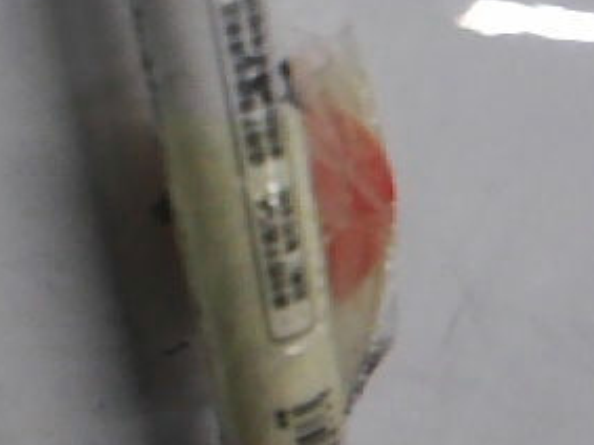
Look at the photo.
Of the spot at [515, 202] and the marker at [257, 301], the one farther from the camera is the spot at [515, 202].
The scene depth at the spot at [147, 318] is 13.0 centimetres.
The camera sees the spot at [15, 255] at a depth of 11.8 centimetres.
The depth of the spot at [236, 391] is 11.2 centimetres.
